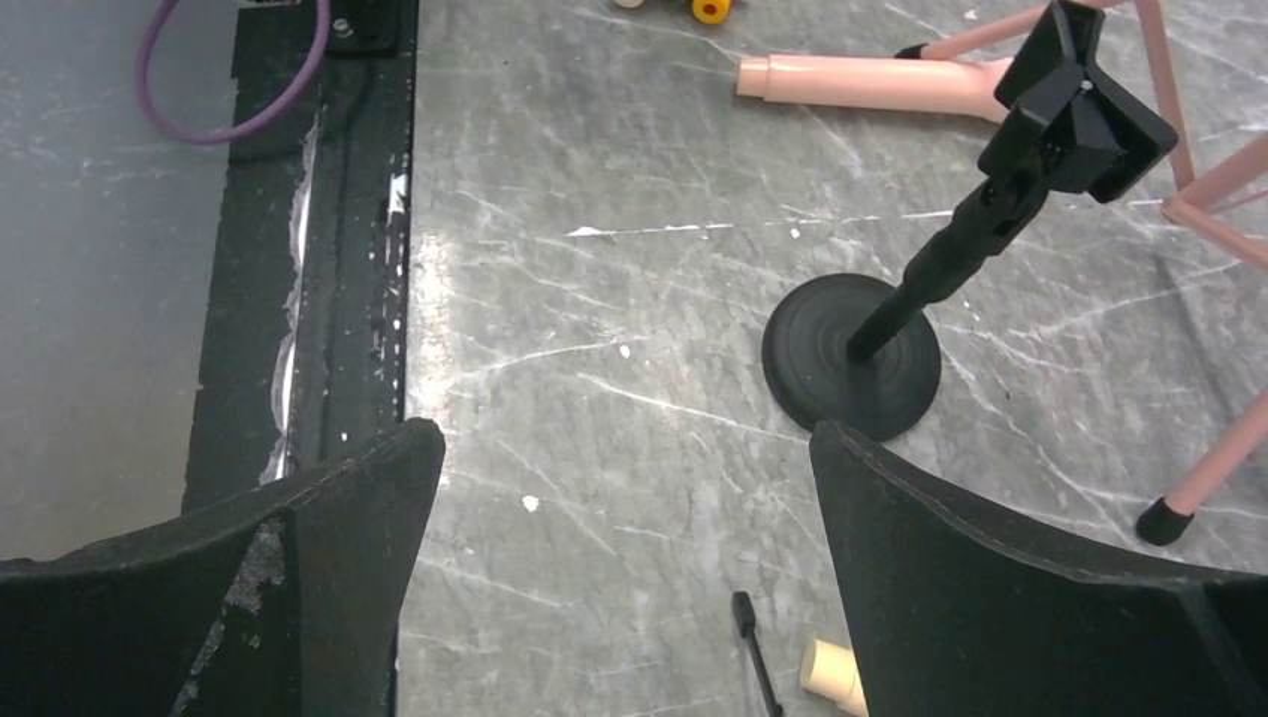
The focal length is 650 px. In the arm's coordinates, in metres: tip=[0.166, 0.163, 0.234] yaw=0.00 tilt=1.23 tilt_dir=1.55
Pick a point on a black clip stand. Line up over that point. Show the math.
Black clip stand: pixel (851, 354)
Spot straight below the gripper: (617, 531)
Gap right in the image ≈ 0.139 m
Gap up in the image ≈ 0.102 m
Image right, in the arm's axes = (cos(yaw), sin(yaw)) = (cos(0.00), sin(0.00)) = (1.000, 0.000)
Image up, in the arm's axes = (-sin(yaw), cos(yaw)) = (0.000, 1.000)
Move = gap right × image right + gap up × image up = 0.139 × (1.000, 0.000) + 0.102 × (0.000, 1.000) = (0.139, 0.102) m
New position = tip + move = (0.166, 0.163) + (0.139, 0.102) = (0.305, 0.265) m
Length of the move = √(0.139² + 0.102²) = 0.172 m
Lined up before moving (within 0.02 m)? 0.172 ≥ 0.02, so no
